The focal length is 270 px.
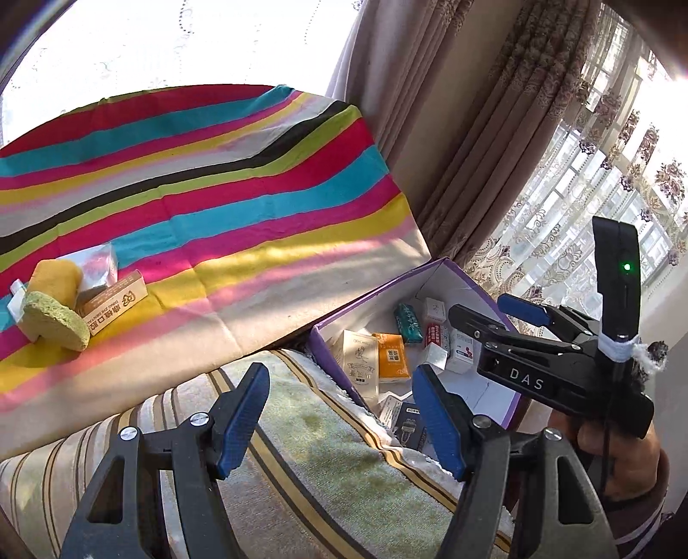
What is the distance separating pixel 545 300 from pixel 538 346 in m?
1.026

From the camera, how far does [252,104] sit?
0.514m

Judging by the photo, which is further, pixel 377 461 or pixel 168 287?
pixel 168 287

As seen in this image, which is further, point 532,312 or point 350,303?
point 350,303

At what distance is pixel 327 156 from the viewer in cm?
45.6

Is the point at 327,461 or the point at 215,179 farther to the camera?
the point at 215,179

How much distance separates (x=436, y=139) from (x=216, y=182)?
756 mm

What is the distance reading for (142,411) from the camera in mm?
137

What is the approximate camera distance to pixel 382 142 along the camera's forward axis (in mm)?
575

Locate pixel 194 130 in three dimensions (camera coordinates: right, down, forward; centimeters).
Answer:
(-33.6, -38.7, 45.8)

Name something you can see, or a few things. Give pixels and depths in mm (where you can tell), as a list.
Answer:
- striped towel-like cover (301, 452): 128 mm
- yellow sponge (54, 318)
- striped cloth (215, 194): 363 mm

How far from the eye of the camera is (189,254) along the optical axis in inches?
10.84

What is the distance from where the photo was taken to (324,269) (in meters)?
0.329

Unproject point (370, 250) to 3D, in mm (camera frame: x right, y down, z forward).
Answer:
(45, -70, 384)

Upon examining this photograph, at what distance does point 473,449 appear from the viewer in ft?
0.213

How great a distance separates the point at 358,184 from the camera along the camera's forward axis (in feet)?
1.488

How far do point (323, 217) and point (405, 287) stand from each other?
0.551ft

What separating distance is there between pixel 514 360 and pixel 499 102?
0.997 m
